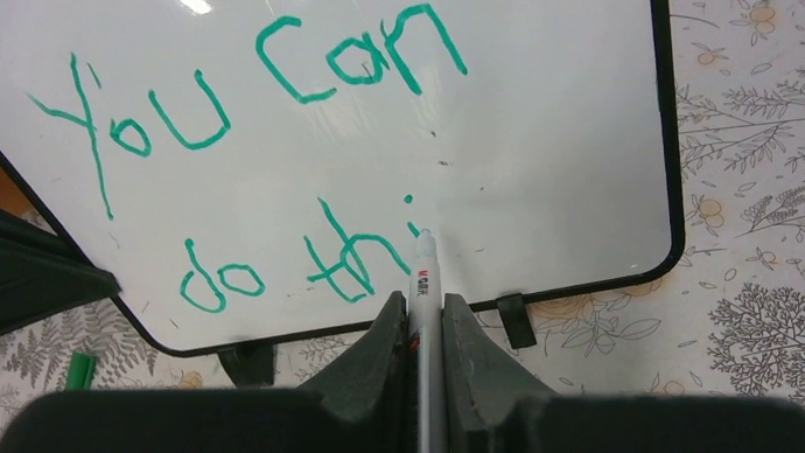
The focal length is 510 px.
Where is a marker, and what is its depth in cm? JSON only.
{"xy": [432, 419], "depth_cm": 9.5}
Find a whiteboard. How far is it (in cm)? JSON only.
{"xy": [250, 112], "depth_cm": 20.9}
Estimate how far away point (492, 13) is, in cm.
17.7
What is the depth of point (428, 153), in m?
0.211
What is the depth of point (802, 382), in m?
0.227
